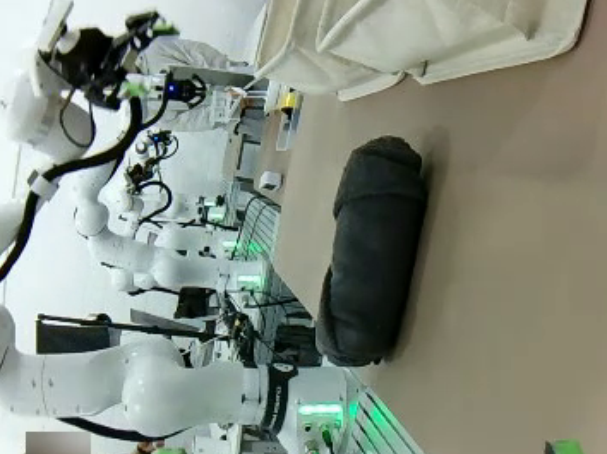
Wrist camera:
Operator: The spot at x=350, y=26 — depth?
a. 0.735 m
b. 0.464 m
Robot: b.
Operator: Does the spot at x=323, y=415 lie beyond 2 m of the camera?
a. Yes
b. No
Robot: b.
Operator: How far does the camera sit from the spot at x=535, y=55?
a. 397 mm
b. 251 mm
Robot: a.
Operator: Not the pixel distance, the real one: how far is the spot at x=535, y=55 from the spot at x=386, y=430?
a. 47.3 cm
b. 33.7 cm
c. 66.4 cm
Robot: c.
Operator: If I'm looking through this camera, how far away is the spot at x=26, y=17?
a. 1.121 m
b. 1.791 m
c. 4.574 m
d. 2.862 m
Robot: c.
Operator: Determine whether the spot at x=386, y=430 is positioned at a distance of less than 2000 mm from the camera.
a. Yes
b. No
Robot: a.
